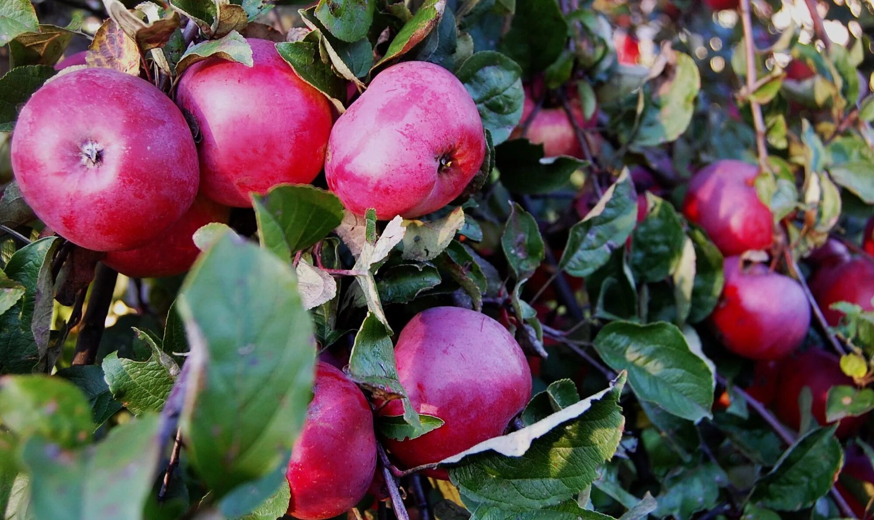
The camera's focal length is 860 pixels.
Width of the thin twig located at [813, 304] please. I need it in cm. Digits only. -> 0.5
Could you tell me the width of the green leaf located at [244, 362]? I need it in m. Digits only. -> 0.037
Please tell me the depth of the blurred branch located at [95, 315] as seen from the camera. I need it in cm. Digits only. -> 45.4
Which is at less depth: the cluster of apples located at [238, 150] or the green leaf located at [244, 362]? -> green leaf
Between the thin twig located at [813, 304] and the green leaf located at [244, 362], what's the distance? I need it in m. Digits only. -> 0.456
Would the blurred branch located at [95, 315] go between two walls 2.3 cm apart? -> yes
